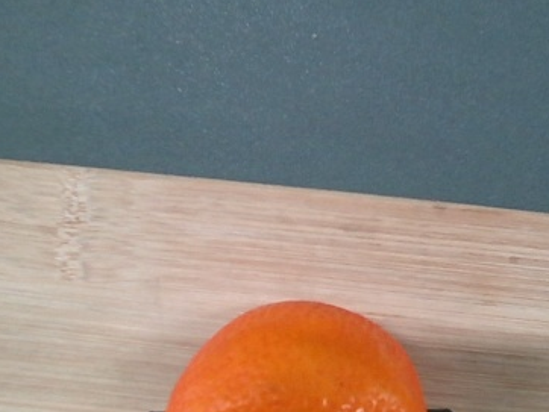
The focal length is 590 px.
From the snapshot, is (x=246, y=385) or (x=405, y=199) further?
(x=405, y=199)

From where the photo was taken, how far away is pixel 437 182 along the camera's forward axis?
18.6 centimetres

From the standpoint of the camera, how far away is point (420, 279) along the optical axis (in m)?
0.173

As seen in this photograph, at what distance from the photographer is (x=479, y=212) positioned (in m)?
0.172

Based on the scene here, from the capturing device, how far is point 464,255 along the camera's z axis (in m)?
0.171

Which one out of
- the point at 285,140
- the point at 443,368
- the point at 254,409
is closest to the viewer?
the point at 254,409

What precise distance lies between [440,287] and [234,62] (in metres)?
0.097

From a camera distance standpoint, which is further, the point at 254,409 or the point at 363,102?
the point at 363,102

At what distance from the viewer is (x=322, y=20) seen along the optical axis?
0.191 m

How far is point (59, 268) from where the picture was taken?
19.1 cm

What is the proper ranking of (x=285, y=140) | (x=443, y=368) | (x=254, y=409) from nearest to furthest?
(x=254, y=409) < (x=443, y=368) < (x=285, y=140)

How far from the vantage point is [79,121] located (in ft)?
0.666

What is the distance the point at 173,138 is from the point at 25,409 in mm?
99

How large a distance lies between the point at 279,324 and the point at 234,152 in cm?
7.4

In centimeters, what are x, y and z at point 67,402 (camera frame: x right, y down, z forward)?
(-6.6, 6.3, 19.1)

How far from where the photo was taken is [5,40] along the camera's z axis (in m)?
0.207

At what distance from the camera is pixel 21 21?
0.675 feet

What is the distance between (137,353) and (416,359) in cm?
8.7

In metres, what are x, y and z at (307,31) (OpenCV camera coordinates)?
(0.011, -0.056, 0.192)

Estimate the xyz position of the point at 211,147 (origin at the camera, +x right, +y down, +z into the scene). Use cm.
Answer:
(-2.0, -1.9, 19.7)

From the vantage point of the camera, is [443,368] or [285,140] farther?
[285,140]

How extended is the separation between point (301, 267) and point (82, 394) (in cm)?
8.1

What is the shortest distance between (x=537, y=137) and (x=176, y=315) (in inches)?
5.02
